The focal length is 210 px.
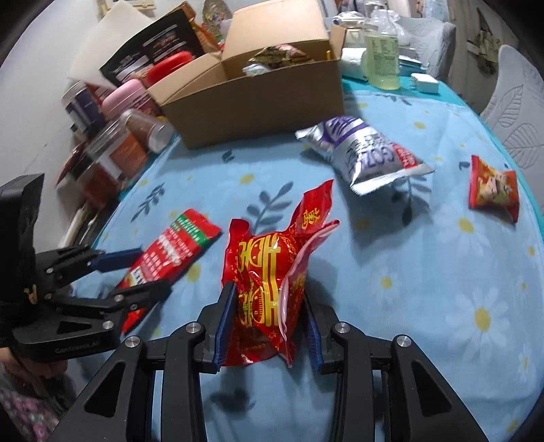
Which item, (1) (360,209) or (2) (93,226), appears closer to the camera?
(1) (360,209)

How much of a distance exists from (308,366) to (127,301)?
12.6 cm

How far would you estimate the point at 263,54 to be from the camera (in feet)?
0.857

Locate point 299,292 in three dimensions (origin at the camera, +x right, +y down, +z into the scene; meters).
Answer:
(0.015, 0.028, 0.092)

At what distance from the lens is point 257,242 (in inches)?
4.22

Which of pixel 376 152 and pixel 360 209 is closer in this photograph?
pixel 376 152

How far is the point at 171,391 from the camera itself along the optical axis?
1.71 inches

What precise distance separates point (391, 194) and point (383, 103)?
18.7cm

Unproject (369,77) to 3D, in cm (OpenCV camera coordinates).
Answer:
(18.6, -28.1, 26.9)

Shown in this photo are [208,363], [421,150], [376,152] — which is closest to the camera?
[208,363]

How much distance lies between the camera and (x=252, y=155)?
0.736ft

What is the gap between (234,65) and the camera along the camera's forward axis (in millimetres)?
338

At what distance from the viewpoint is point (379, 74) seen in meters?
0.245

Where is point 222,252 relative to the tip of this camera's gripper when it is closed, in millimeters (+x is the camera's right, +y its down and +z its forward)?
(-36, -21, 33)

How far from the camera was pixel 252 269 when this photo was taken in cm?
10.2

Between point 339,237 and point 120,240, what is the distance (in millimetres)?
249

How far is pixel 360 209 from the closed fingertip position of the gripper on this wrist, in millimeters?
89

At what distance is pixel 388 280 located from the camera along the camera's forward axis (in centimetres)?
11.1

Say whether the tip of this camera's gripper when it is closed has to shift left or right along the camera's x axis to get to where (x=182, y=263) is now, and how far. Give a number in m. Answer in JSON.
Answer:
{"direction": "left", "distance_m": 0.071}

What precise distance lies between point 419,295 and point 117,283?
0.866ft

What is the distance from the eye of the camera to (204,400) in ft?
0.319

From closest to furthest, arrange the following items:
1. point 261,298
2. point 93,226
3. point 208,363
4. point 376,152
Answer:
point 208,363, point 261,298, point 376,152, point 93,226

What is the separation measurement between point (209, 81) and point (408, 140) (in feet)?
1.151

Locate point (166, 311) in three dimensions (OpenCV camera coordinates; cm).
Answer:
(-8.1, 6.3, 14.5)

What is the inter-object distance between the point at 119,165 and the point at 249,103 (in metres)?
0.225

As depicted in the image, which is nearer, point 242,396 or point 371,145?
point 242,396

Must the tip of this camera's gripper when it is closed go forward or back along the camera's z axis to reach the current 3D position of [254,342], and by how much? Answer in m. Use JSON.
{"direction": "back", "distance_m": 0.023}
